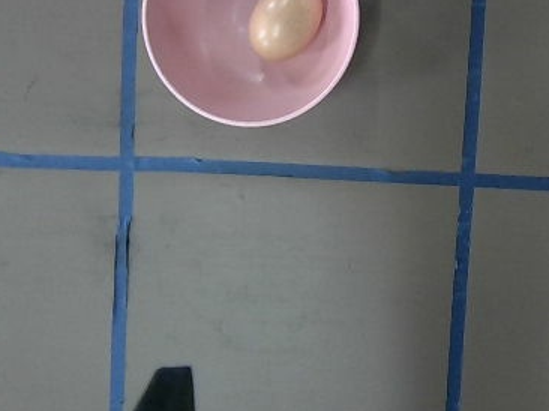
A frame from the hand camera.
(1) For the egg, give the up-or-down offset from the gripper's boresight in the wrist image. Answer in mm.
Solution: Up: 104 mm.
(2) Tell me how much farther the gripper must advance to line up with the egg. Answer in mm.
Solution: 313 mm.
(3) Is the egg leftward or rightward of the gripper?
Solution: Left.
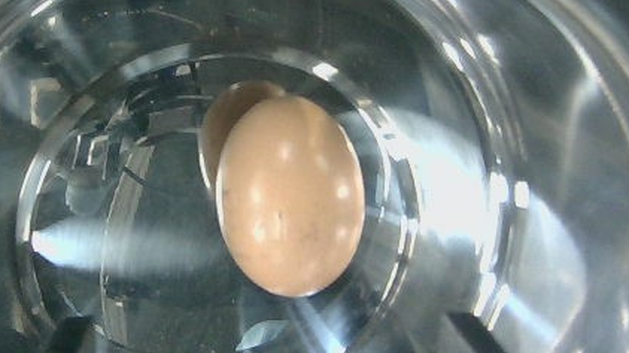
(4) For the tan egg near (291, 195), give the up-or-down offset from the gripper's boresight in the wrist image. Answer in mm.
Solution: Up: 25 mm.
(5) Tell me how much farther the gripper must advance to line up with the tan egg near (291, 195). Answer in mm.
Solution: 38 mm.
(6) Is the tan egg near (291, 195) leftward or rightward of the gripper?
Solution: Right.
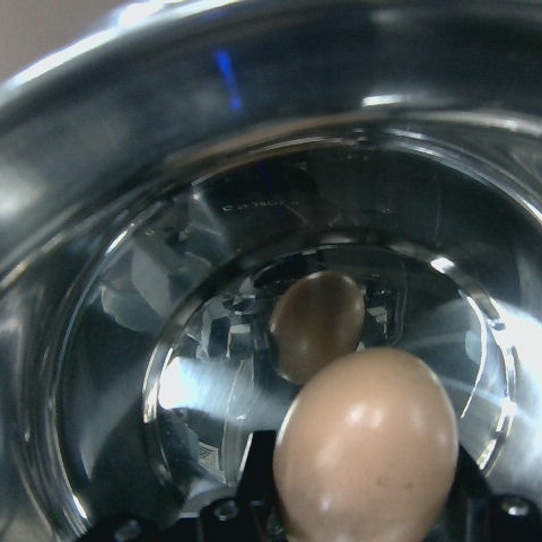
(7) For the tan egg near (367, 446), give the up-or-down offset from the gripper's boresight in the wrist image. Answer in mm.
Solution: Up: 23 mm.
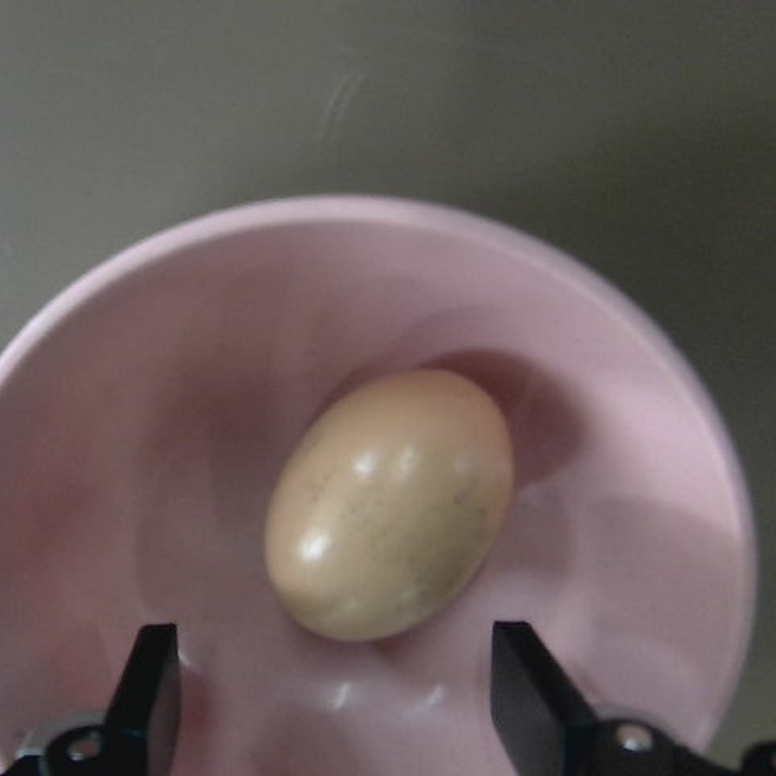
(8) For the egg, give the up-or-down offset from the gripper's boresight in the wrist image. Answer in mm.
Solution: Up: 41 mm.
